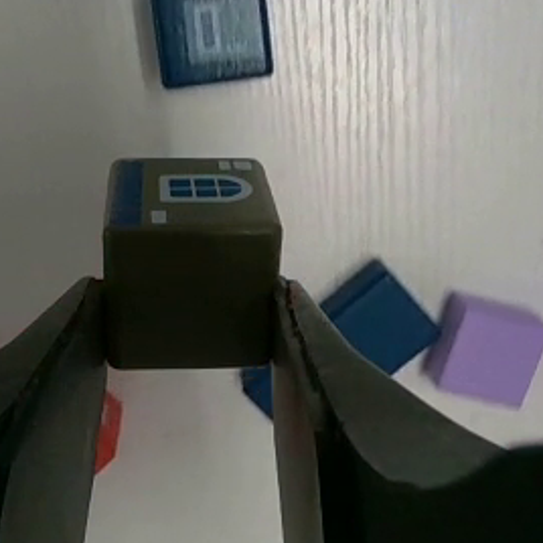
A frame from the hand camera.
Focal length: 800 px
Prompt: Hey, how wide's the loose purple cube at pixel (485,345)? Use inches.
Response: Maybe 1.3 in.

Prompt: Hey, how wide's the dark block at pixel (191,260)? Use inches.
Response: Maybe 1.1 in.

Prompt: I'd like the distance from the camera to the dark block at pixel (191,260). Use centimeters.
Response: Estimated at 13.1 cm.

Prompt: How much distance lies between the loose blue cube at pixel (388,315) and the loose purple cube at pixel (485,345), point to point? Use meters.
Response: Close to 0.034 m.

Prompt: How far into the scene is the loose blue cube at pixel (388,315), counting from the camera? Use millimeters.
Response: 245 mm, roughly.

